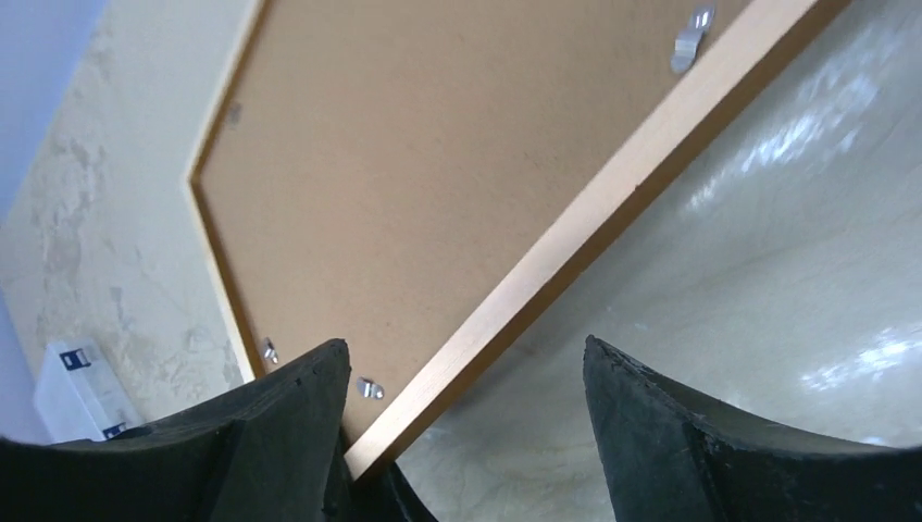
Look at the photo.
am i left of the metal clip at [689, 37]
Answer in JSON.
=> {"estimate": true}
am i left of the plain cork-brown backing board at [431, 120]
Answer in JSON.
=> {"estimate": false}
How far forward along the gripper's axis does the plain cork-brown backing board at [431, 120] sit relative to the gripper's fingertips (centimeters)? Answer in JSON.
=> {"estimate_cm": 18.2}
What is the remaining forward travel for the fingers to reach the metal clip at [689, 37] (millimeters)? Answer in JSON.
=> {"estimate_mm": 127}
